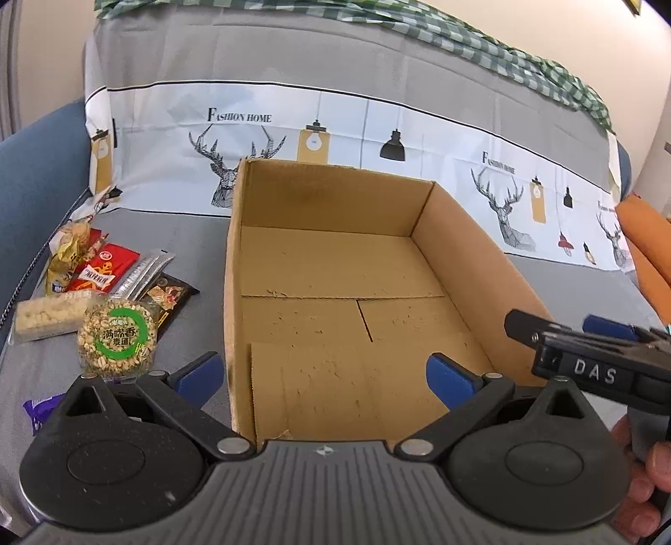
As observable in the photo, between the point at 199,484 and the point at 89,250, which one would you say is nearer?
the point at 199,484

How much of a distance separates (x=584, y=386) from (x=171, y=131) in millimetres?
676

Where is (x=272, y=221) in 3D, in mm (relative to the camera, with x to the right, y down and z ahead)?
(-76, -82, 430)

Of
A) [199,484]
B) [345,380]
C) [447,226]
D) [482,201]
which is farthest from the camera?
[482,201]

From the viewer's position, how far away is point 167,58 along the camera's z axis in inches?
16.79

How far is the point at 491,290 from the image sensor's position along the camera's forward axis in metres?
0.33

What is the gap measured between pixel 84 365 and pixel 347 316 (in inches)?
11.59

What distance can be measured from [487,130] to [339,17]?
43.0 cm

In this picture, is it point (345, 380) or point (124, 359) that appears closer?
point (124, 359)

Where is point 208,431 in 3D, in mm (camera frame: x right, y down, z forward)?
(-28, 36, 65)

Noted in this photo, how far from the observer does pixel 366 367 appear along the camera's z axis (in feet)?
0.98

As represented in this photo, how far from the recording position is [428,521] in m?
0.04

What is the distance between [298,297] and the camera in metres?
0.35

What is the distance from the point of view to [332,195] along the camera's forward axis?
41.5 centimetres

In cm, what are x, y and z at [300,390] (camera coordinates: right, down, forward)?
(-2.4, 9.9, 26.9)

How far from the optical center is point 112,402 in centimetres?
6.9

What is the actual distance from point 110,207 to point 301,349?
425 mm

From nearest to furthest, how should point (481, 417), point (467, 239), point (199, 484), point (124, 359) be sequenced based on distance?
1. point (199, 484)
2. point (481, 417)
3. point (124, 359)
4. point (467, 239)

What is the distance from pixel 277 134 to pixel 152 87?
11.03 inches

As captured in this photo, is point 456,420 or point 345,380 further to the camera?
point 345,380

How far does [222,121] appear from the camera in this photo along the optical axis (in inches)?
20.46

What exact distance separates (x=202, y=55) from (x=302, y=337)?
550 millimetres

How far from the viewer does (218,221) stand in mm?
466
